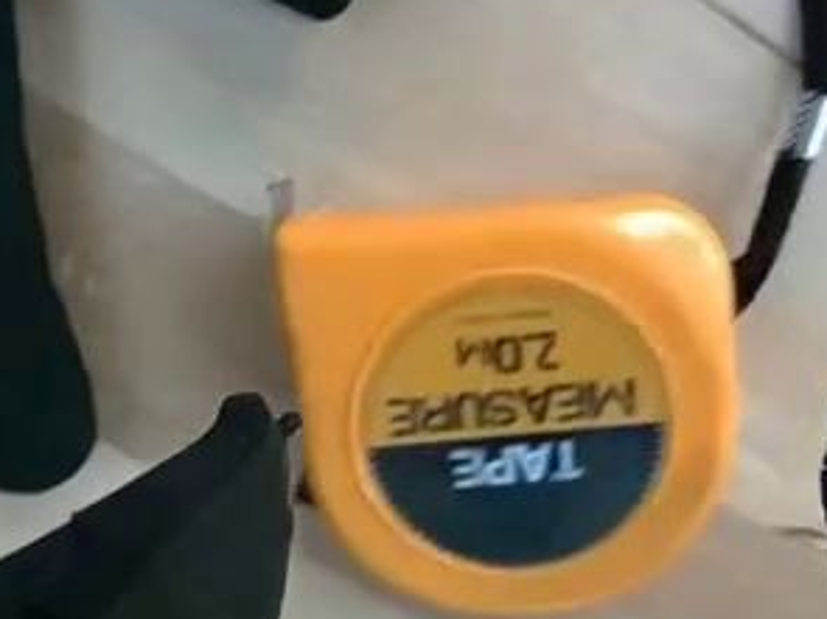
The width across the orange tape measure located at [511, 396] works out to six centimetres.
